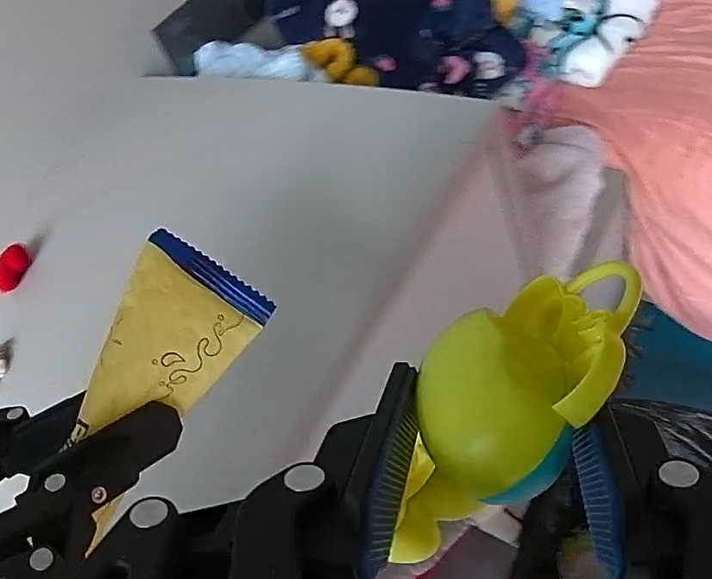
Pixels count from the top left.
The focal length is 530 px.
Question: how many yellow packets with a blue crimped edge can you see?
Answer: just one

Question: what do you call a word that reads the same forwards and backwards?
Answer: it's called a palindrome, like 'level'.

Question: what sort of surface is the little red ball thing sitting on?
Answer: a plain white surface

Question: what is distance of the spot seen at column 516, row 379 to the camera
Use a full sentence.
Answer: The camera sees the spot seen at column 516, row 379 at a depth of 9.1 cm.

Question: What distance is there between point column 64, row 377 and the spot seen at column 516, row 379? Use a full sentence.
Answer: A string stretched from point column 64, row 377 to the spot seen at column 516, row 379 would measure 33.8 cm.

Question: hey which is further back, the wrapper seen at column 171, row 336 or the spot seen at column 689, row 440
Use a full sentence.
Answer: When the wrapper seen at column 171, row 336 and the spot seen at column 689, row 440 are compared by camera distance, the farther is the spot seen at column 689, row 440.

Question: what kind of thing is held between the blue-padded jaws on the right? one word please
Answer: toy

